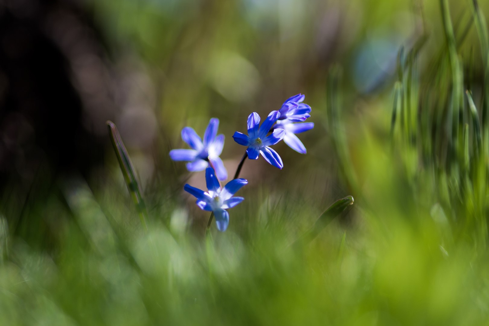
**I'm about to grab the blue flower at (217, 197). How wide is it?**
1.0 inches.

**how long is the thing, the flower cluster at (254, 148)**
2.5 inches.

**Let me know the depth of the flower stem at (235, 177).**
9.1 inches.

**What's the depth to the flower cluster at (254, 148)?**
8.6 inches.

